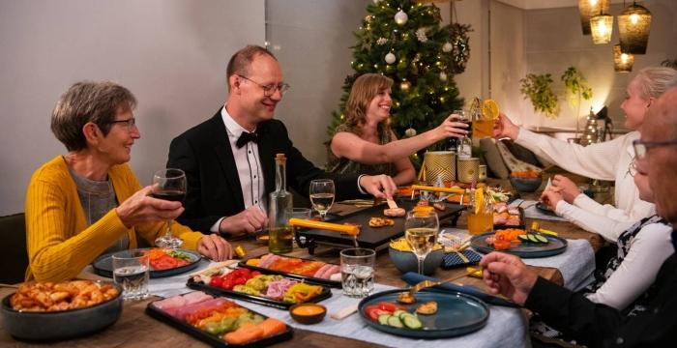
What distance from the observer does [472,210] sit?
2.48 metres

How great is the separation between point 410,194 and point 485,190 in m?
0.72

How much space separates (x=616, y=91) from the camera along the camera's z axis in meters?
10.3

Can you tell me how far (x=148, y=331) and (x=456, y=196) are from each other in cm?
191

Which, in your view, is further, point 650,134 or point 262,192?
point 262,192

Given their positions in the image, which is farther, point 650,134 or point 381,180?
point 381,180

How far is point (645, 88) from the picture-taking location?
9.01 feet

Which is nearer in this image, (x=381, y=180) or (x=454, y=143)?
(x=381, y=180)

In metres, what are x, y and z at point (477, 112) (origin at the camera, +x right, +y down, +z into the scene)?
(0.67, -0.30, 3.09)

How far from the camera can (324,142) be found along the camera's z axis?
5.95 metres

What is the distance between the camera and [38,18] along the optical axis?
10.7 feet

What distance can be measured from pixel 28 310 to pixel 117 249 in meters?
0.92

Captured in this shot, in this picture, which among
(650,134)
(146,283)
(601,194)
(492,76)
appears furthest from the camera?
(492,76)

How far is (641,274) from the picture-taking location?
73.3 inches

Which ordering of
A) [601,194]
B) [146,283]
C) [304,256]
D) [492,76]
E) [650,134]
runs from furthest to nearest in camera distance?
[492,76] → [601,194] → [304,256] → [146,283] → [650,134]

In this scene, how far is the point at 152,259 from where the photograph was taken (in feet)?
6.53

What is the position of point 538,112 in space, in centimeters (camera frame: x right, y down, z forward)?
(348, -107, 1107)

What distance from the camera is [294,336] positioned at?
4.74ft

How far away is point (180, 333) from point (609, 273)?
155 cm

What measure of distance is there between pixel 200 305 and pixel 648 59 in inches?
395

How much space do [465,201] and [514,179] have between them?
0.77 m

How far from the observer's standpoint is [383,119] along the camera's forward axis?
4.49 meters

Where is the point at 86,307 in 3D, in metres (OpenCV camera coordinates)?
(-0.56, 0.30, 1.42)
